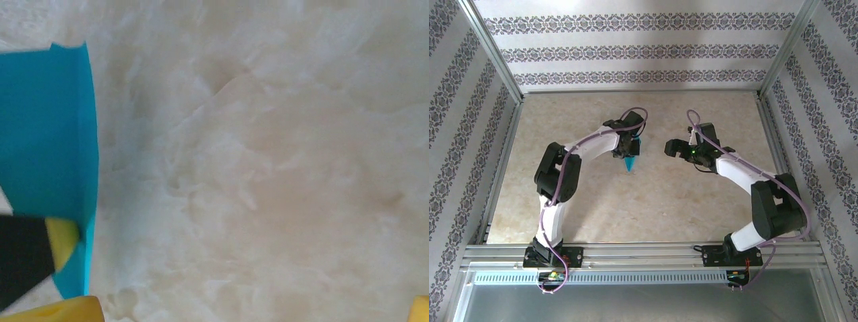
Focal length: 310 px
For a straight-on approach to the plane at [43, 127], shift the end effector 6 inches left and 1 inch up.
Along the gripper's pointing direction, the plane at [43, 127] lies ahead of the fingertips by 6 inches.
